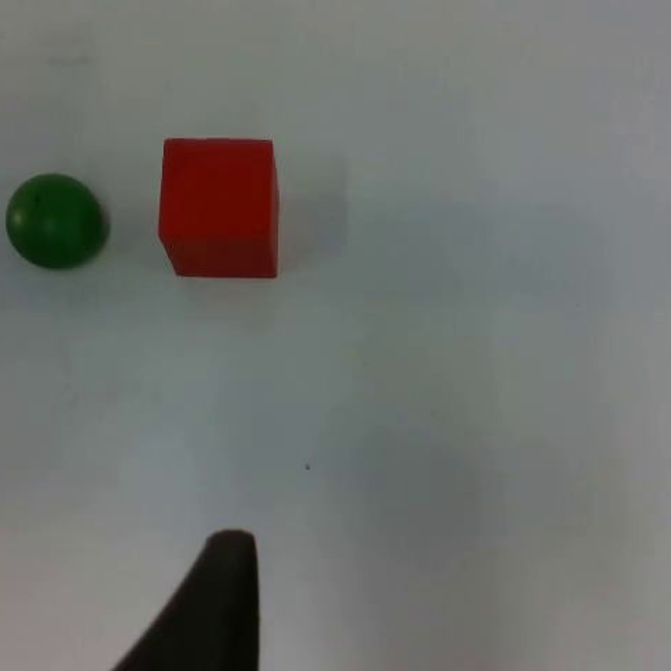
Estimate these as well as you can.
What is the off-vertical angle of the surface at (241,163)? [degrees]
85 deg.
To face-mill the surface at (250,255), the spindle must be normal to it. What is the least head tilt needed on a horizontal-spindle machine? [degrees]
6 deg.
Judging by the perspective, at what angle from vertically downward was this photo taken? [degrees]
20 deg.
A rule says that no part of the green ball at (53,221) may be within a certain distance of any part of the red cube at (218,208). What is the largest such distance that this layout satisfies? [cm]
3 cm.
